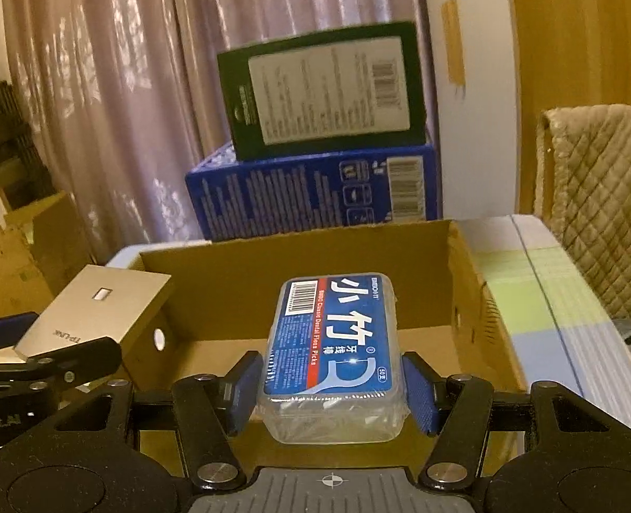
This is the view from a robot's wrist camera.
Q: How far is the surface at (420,209) from me, looking through this camera? In inches, please. Tell me briefly.
A: Somewhere near 16 in.
Q: What distance is there between the surface at (82,31) and the surface at (460,352)? In inches, please. Answer in a sentence.
A: I'd say 69 in.
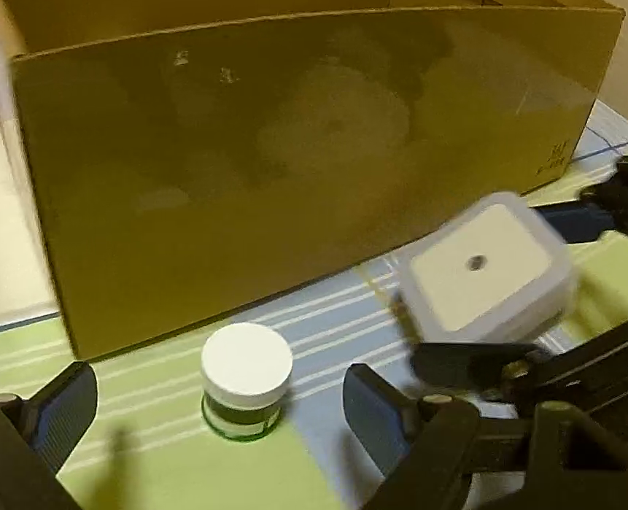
Q: How far is the small white-capped green jar @ (246,379) from me, looking through this camera? In inches, please. Tell me briefly.
A: Somewhere near 7 in.
Q: What distance is there between the small white-capped green jar @ (246,379) and the box @ (294,128)? In inches, please. Answer in a sentence.
A: I'd say 3 in.
